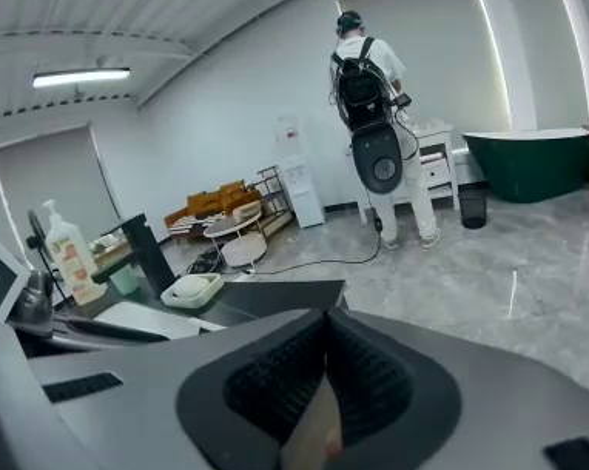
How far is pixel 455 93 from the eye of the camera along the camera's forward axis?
1908 mm

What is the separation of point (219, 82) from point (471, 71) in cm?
341.7

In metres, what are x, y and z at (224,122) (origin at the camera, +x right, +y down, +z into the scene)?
(-1.124, -1.693, 3.288)

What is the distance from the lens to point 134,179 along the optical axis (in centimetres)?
408.4

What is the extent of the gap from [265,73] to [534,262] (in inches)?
136.40

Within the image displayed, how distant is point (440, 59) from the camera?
1.803 metres

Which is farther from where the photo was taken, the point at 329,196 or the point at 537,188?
the point at 329,196

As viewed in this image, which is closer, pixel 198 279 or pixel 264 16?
pixel 198 279

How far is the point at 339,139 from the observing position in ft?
8.792

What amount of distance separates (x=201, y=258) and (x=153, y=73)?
3376 mm

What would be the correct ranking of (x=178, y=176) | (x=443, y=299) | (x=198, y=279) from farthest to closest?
1. (x=178, y=176)
2. (x=443, y=299)
3. (x=198, y=279)

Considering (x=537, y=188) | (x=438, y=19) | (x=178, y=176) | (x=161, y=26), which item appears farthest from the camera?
(x=178, y=176)

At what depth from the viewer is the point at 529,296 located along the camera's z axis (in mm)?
873

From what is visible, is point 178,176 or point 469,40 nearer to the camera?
point 469,40

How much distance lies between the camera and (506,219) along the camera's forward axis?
1478mm

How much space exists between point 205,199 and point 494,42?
4.695 meters

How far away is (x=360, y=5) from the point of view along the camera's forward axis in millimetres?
1853

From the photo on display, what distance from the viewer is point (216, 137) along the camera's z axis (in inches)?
136.85

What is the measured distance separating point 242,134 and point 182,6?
1.888 metres

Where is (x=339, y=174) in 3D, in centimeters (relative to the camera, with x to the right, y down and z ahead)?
(58.3, -77.1, 289.1)

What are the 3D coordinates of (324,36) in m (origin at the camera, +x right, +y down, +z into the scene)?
(0.302, -2.366, 2.156)

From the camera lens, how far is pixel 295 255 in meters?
2.333

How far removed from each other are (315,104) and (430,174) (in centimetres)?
167.0
